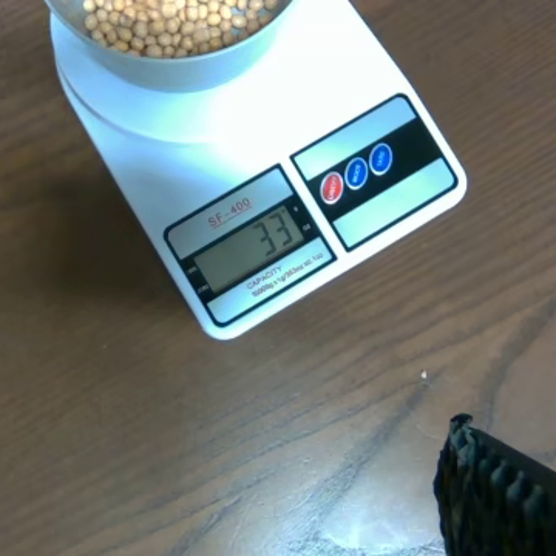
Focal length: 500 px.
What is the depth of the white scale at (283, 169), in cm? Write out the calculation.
True span ~ 15.0 cm
Opposite edges: (122, 190), (376, 40)
Span in the image = sqrt((376 - 122)**2 + (190 - 40)**2) = 295 px
Distance from the camera = focal length * true span / span in the image = 500 * 15.0 / 295 = 25.4 cm
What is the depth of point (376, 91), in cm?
25.0
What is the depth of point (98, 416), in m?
0.251
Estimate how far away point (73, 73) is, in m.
0.241
